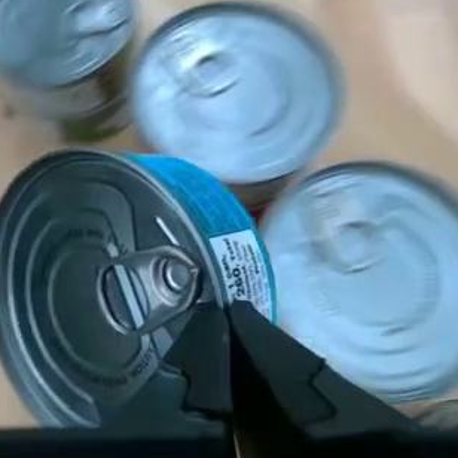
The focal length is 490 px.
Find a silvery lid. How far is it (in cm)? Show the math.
Pixel: (235, 88)
Edges: (145, 46), (330, 131)
Apparent size = sqrt((330 - 145)^2 + (131 - 46)^2) = 204 px
True size ≈ 8.6 cm
Depth = focal length * true size / apparent size = 490 * 8.6 / 204 = 20.7 cm
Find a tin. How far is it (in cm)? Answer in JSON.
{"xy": [125, 244], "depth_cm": 12.6}
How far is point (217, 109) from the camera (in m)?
0.198
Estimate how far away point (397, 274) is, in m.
0.169
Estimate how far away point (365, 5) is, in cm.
37.2
